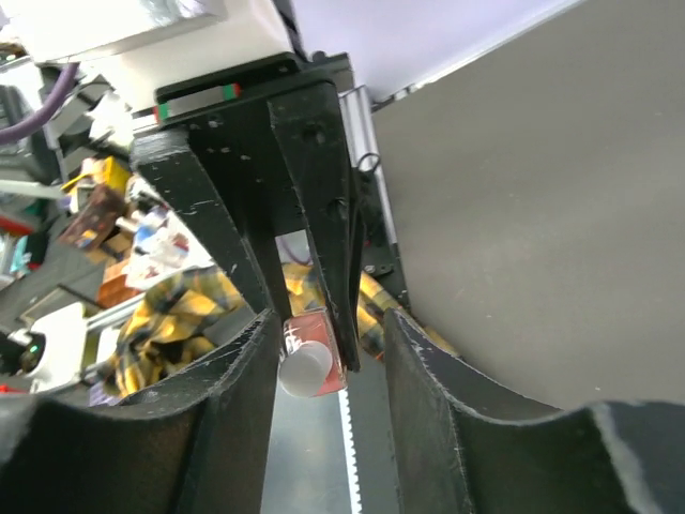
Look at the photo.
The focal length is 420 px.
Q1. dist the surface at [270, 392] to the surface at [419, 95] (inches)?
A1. 28.3in

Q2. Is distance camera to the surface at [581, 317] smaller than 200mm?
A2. no

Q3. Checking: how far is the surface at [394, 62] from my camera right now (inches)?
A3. 30.9in

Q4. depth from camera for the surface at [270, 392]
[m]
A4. 0.127m

